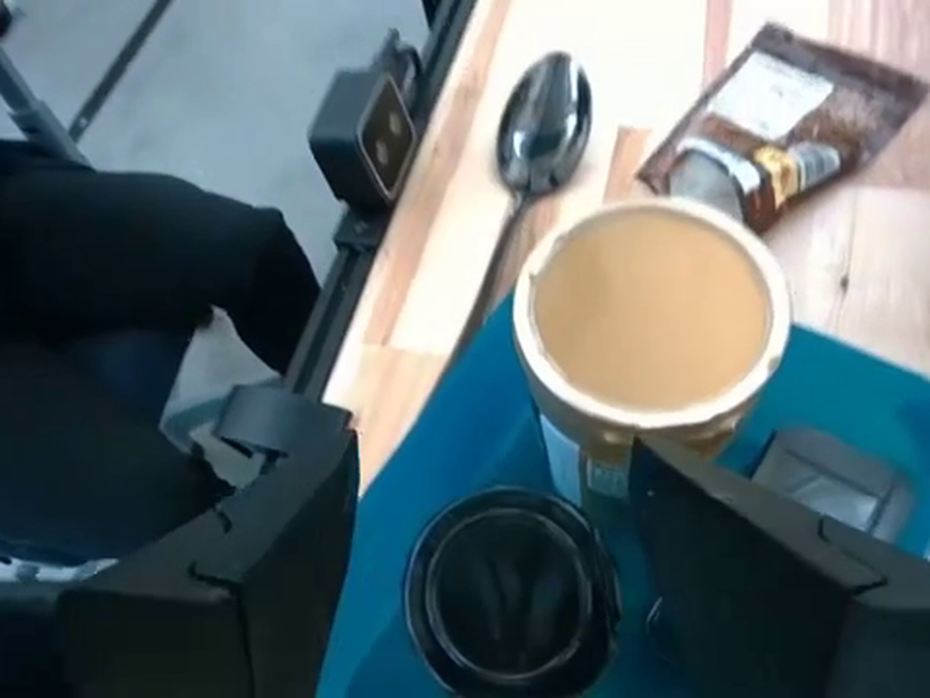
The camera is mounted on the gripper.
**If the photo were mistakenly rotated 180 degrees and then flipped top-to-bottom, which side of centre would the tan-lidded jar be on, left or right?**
Left.

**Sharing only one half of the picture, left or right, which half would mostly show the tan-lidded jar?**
Right.

